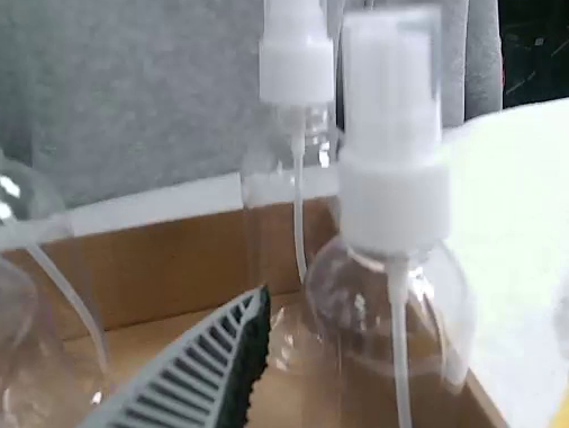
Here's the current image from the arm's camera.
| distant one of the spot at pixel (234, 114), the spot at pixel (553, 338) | spot at pixel (234, 114) |
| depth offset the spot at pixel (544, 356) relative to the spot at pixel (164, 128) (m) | -0.124 |
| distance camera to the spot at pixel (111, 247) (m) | 0.240 |
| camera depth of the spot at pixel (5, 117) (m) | 0.328 |
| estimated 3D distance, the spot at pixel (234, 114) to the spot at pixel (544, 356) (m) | 0.256 |
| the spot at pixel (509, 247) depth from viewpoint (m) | 0.300 |
